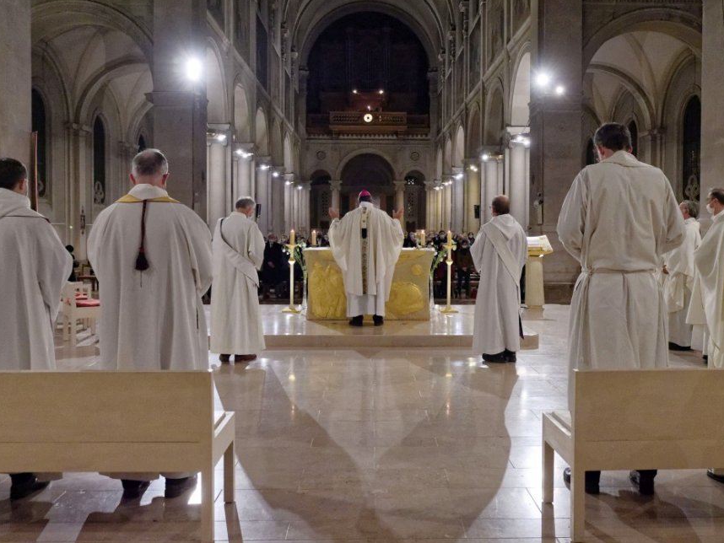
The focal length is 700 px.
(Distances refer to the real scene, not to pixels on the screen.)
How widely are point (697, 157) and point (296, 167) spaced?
20715 mm

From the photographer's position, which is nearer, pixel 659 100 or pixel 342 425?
pixel 342 425

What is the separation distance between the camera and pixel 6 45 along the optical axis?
796 cm

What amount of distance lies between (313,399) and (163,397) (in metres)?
2.67

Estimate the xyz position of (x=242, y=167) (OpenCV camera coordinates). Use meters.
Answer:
(-3.58, -3.14, 21.04)

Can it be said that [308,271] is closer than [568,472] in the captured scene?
No

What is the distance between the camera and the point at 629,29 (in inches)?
528

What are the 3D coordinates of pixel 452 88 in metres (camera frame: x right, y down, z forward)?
(3.80, -7.66, 28.86)

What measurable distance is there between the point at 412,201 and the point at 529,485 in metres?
33.6

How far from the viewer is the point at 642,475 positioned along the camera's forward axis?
3503mm

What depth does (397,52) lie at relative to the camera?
36.3m

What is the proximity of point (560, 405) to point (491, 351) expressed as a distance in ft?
5.21

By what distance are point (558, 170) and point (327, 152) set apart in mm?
23798

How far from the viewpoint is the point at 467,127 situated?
24.9 m

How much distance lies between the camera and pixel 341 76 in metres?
36.4

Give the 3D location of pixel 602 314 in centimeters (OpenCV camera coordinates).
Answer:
(123, 22, 353)

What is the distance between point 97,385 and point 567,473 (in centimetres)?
236

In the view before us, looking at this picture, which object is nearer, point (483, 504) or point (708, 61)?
point (483, 504)

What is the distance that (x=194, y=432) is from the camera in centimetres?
292

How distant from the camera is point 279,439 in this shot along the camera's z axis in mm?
4460

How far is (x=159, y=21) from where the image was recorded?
13.0 meters

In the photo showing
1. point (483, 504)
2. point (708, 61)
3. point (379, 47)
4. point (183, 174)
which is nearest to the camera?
point (483, 504)

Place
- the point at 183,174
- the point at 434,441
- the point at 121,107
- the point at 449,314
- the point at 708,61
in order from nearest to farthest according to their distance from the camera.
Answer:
the point at 434,441, the point at 708,61, the point at 449,314, the point at 183,174, the point at 121,107
